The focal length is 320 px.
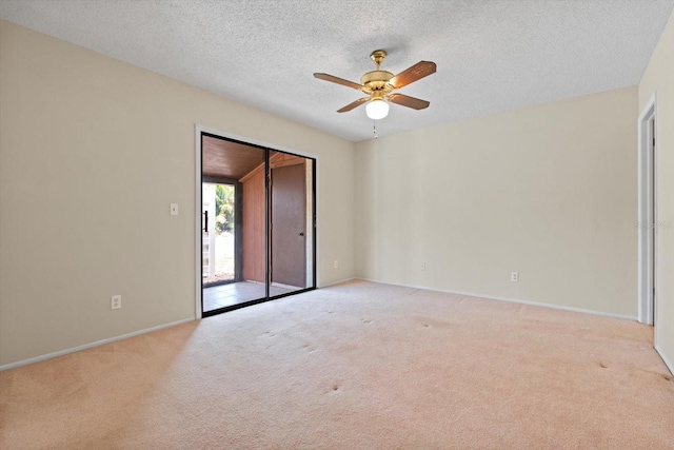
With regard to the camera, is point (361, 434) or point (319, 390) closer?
point (361, 434)

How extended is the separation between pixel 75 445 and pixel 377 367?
174 centimetres

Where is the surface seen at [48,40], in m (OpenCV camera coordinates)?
(-2.21, -1.42, 2.47)

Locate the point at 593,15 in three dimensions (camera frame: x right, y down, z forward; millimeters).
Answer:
(1767, -1444, 2219)

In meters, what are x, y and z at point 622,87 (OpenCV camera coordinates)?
(3.02, -1.45, 3.41)

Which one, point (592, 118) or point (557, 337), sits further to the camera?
point (592, 118)

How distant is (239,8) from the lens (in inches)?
85.0

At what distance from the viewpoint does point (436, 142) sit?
4773mm

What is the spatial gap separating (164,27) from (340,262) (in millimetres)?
3982

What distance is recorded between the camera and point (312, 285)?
4957mm

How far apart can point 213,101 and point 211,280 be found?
2.03 metres

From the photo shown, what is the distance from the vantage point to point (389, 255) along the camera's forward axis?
5352 mm

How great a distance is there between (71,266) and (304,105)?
2845 millimetres

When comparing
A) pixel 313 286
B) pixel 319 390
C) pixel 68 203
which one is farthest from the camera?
pixel 313 286

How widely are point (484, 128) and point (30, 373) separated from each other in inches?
204

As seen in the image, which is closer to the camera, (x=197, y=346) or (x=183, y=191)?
(x=197, y=346)

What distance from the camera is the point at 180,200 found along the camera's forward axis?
3332mm

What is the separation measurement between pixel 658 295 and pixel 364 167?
402cm

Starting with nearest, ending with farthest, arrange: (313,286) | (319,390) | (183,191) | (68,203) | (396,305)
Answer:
(319,390), (68,203), (183,191), (396,305), (313,286)

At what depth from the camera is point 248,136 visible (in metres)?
3.99

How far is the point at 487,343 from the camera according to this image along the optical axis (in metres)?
2.78

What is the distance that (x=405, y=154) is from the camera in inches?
201

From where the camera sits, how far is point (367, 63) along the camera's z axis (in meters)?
2.87
